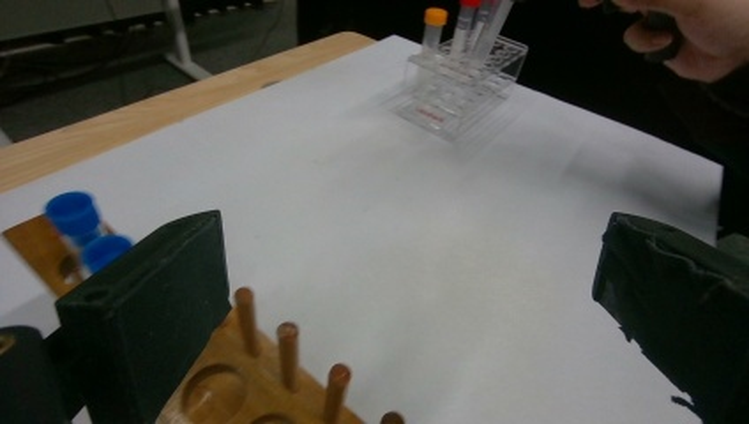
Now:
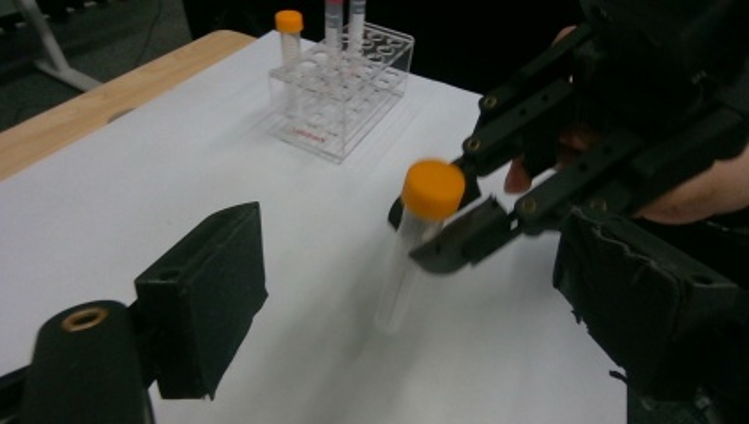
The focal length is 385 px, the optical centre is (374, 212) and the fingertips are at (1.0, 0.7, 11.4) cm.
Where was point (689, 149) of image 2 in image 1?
out of view
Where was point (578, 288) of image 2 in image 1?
[710, 128]
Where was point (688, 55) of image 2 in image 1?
out of view
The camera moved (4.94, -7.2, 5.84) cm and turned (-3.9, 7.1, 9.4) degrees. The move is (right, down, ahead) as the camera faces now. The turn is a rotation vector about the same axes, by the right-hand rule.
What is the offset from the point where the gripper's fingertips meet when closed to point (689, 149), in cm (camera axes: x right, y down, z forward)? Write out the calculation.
In image 1: out of view, so can't triangulate
Depth ≈ 12.5 cm
Right of the camera ≈ 10.4 cm
Down from the camera ≈ -2.1 cm
Offset = (right, down, depth) - fingertips = (10.4, -2.1, 12.5) - (1.0, 0.7, 11.4) = (9.4, -2.8, 1.1) cm
Between the fingers? no
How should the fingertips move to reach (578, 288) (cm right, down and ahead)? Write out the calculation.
In image 1: (710, 128)
Lens distortion: small
Corrected for the turn = (710, 128) rotated by (3.9, -7.1, -9.4) degrees = (621, 62)
Parallax in y = 62 - 288 = -226 px
Pixels from centre = 62 - 212 = -150 px
Depth = (focal length × move down - pixels from centre × move ahead) / parallax = (385 × (-7.2) - (-150) × 5.84) / (-226) = (-2772 - (-876)) / (-226) = -1896 / (-226) = 8.4 cm
Right of the camera = (x - centre x) × depth / focal length = (578 - 374) × 8.4 / 385 = 4.5 cm
Down from the camera = (y - centre y) × depth / focal length = (288 - 212) × 8.4 / 385 = 1.7 cm
Offset = (right, down, depth) - fingertips = (4.5, 1.7, 8.4) - (1.0, 0.7, 11.4) = (3.5, 1.0, -3.0) cm
Between the fingers? maybe
